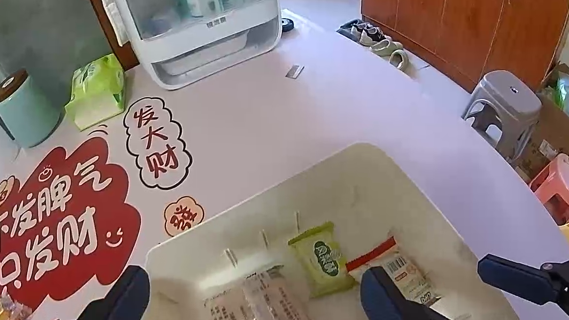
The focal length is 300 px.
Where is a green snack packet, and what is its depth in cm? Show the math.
Position in the image: (317, 250)
Opposite edges: (305, 268), (342, 254)
Apparent size = √((342 - 305)² + (268 - 254)²) = 40 px
Real size ≈ 3.7 cm
Depth = focal length × real size / apparent size = 300 × 3.7 / 40 = 27.8 cm
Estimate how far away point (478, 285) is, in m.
0.179
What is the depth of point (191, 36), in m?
0.405
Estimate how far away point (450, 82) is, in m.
1.450
